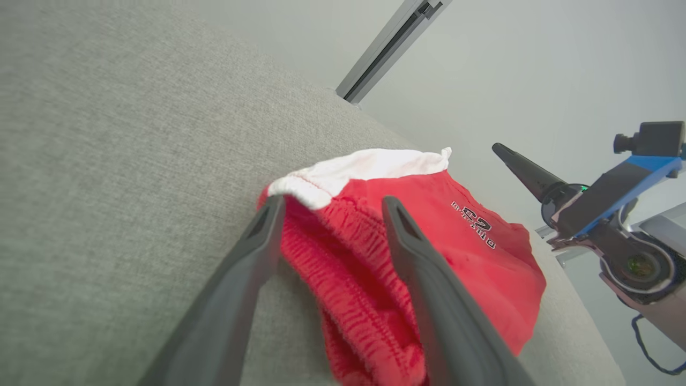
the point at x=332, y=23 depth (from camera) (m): 0.504
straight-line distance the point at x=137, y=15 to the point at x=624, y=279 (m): 0.425
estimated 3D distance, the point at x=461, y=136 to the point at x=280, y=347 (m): 0.745
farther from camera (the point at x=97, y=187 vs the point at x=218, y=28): point at x=218, y=28
